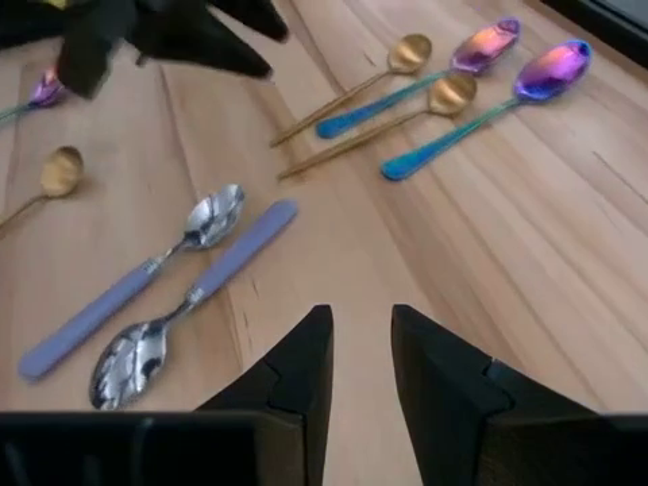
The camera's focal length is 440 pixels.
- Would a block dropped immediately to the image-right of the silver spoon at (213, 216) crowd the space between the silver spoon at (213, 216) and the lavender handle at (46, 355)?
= no
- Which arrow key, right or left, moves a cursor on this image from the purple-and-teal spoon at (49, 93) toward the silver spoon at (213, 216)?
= right
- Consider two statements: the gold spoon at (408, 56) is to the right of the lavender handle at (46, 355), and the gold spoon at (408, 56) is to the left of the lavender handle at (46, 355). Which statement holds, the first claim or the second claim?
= the first claim
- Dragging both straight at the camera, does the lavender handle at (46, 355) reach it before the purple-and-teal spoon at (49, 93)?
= yes
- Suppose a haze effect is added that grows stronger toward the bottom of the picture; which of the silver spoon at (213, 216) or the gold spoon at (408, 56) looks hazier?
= the silver spoon
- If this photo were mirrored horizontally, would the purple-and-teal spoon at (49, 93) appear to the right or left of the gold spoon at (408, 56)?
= right
